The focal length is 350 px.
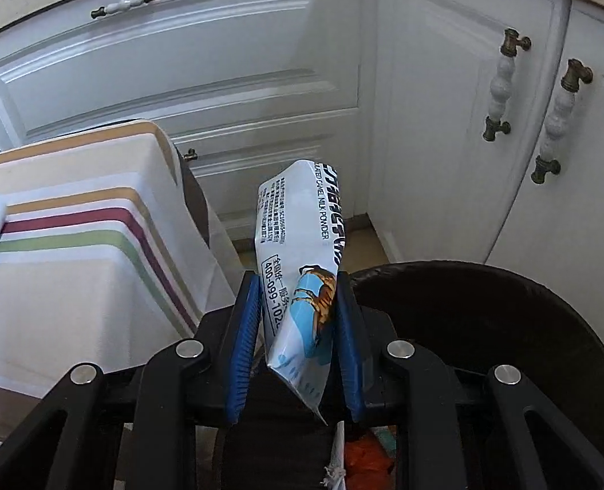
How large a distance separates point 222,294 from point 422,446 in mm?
352

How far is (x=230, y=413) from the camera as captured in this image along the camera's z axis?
0.068 m

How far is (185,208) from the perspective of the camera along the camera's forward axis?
31.2 cm

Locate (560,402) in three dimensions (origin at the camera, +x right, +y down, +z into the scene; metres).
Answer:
(0.200, 0.133, 0.203)

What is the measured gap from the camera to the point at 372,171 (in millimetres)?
787

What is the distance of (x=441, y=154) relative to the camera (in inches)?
18.28

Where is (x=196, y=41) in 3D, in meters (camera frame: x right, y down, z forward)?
(-0.179, -0.335, 0.499)

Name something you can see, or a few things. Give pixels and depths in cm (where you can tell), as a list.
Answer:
- round black bin (583, 370)
- crumpled white milk-powder sachet (296, 285): 11.2 cm

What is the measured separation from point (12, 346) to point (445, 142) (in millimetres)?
506

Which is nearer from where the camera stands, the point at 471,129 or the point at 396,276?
the point at 396,276

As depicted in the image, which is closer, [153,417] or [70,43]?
[153,417]

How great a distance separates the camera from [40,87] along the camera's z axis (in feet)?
1.545

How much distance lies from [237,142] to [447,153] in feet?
1.347

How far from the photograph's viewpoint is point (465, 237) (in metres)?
0.456

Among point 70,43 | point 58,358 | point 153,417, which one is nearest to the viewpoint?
point 153,417

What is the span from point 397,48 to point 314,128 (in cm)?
24.6

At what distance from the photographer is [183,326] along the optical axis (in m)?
0.266

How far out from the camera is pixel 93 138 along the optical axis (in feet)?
0.885
